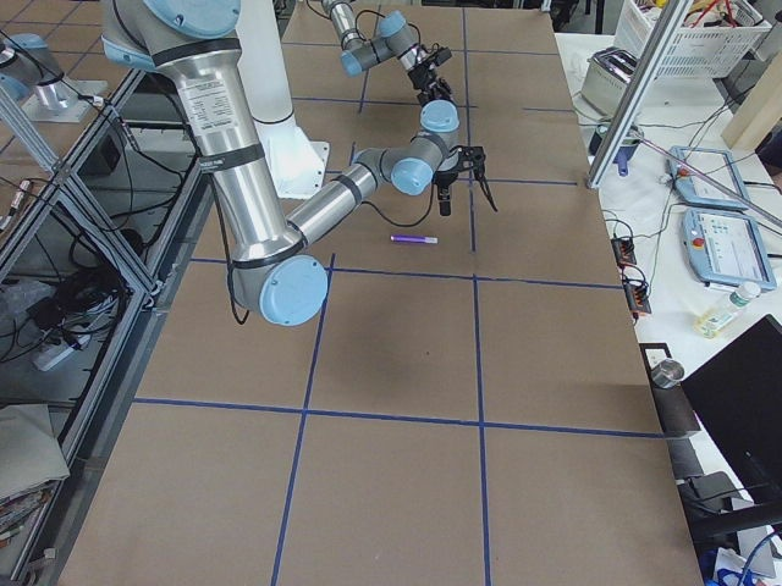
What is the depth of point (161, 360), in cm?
109.3
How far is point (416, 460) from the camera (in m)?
0.962
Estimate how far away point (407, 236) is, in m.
1.319
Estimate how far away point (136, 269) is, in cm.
202.5
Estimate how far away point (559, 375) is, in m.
1.077
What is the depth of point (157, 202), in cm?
243.3
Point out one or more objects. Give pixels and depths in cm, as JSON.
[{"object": "purple highlighter pen", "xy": [395, 237], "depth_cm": 131.5}, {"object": "aluminium side frame", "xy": [97, 228], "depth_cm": 174.9}, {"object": "steel cup", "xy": [667, 374], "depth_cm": 108.4}, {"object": "white power strip", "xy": [56, 354], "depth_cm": 188.2}, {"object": "orange terminal block strip", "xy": [635, 292], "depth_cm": 129.5}, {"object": "small clear bottle", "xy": [711, 320], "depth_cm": 120.7}]
